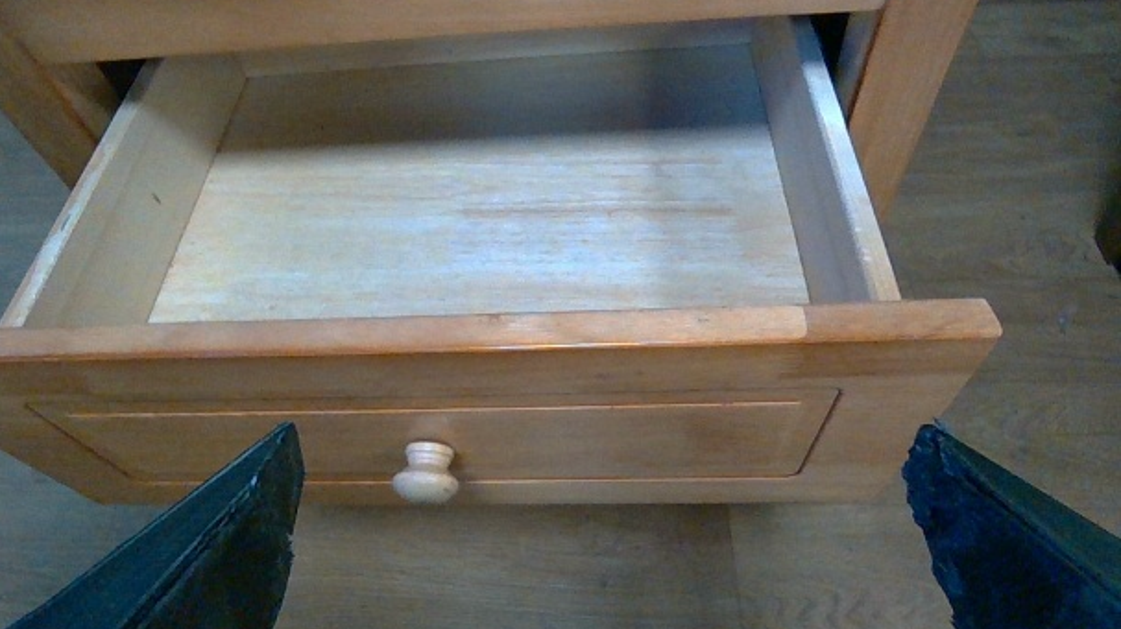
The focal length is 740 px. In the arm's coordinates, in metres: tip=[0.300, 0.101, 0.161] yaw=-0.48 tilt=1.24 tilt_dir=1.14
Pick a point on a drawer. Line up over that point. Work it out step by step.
Drawer: at (495, 224)
Spot straight below the gripper: below the image
Gap right in the image ~ -0.052 m
Gap up in the image ~ 0.226 m
Image right, in the arm's axes = (cos(yaw), sin(yaw)) = (cos(-0.48), sin(-0.48)) = (0.887, -0.462)
Image up, in the arm's axes = (-sin(yaw), cos(yaw)) = (0.462, 0.887)
Move = gap right * image right + gap up * image up = -0.052 * (0.887, -0.462) + 0.226 * (0.462, 0.887) = (0.058, 0.224) m
Goal = tip + move = (0.300, 0.101) + (0.058, 0.224) = (0.358, 0.325) m
Distance to move = sqrt(0.058**2 + 0.224**2) = 0.231 m
Lined up before the move (within 0.02 m)? 0.231 >= 0.02, so no
